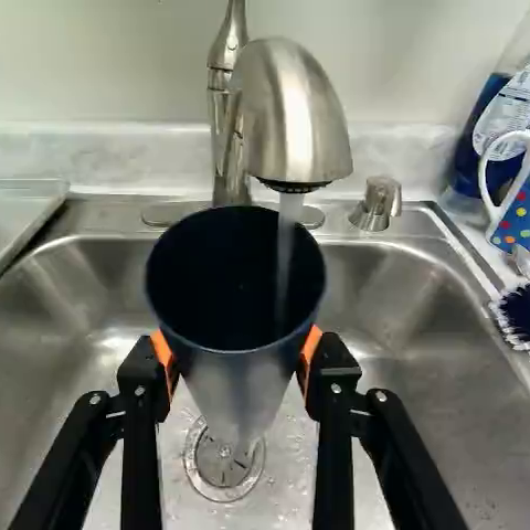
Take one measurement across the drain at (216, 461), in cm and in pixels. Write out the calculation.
Real size: about 10.9 cm
Endpoints: (184, 450), (259, 477)
Size in pixels = sqrt((259 - 184)^2 + (477 - 450)^2) = 80 px
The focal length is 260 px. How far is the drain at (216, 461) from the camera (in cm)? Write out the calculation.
Distance from the camera = focal length * real size / size in pixels = 260 * 10.9 / 80 = 35.4 cm
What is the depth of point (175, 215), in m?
0.38
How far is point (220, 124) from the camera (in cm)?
27.8
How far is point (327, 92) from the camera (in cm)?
11.6
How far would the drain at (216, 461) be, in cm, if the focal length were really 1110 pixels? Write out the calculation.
Distance from the camera = focal length * real size / size in pixels = 1110 * 10.9 / 80 = 151.2 cm
